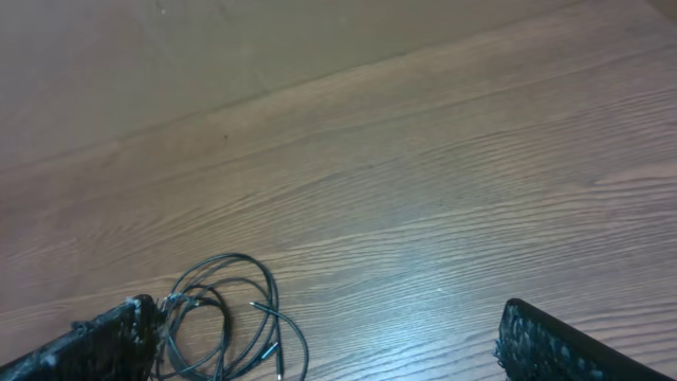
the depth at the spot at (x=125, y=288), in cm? 57.6 cm.
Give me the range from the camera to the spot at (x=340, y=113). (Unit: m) 0.664 m.
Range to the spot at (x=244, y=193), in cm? 61.9 cm.
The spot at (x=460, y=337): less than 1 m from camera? Yes.
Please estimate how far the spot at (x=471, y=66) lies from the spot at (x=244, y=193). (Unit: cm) 48.2 cm.
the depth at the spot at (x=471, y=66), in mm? 642 mm.
